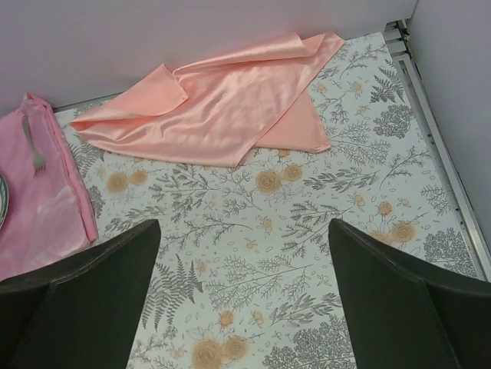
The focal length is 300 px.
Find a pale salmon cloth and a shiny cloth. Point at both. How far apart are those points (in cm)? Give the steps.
Pale salmon cloth: at (202, 113), depth ~ 53.5 cm
Shiny cloth: at (48, 226), depth ~ 50.4 cm
Gap in the image plane ~ 32.3 cm
Depth gap = 53.5 - 50.4 = 3.1 cm
Distance = sqrt(gap in the image plane**2 + depth gap**2) = sqrt(32.3**2 + 3.1**2) = 32.4 cm
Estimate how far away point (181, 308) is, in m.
0.435
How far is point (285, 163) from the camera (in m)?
0.478
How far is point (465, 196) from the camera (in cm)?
43.0
